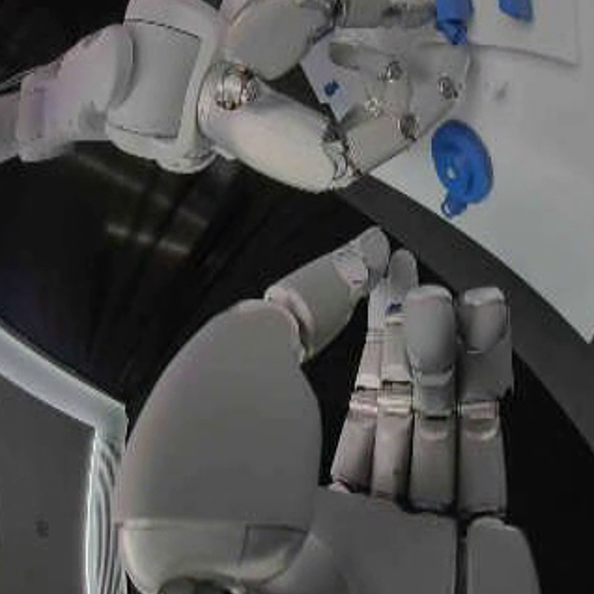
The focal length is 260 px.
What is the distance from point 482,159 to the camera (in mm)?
148

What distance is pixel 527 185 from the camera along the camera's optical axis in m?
0.13

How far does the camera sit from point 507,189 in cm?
14.8

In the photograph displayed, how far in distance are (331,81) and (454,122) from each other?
17.5cm

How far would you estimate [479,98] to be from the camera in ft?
0.42

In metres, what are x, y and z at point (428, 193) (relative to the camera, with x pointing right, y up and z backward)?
(0.145, 0.098, -0.255)

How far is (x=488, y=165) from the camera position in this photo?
0.15 m

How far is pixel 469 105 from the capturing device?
13.9 cm

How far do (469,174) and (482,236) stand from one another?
0.239ft

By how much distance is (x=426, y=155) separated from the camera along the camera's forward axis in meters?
0.22

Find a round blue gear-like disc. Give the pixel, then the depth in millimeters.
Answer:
(460, 167), 162 millimeters

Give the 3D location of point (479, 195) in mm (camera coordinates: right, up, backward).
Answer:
(144, 72, -167)

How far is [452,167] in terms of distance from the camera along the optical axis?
16.9 cm
